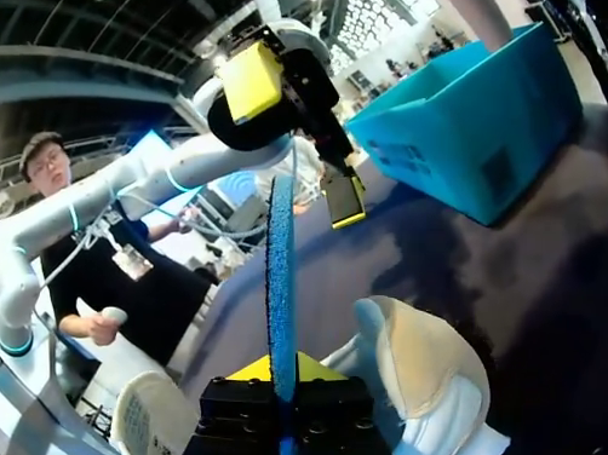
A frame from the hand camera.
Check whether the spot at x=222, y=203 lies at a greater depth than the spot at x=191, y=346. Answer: Yes.
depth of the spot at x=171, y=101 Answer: 5.41 m.
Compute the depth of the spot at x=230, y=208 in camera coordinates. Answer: 3.39 m.
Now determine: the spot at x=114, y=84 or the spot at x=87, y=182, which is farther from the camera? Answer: The spot at x=114, y=84.
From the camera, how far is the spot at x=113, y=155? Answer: 4.82 m.
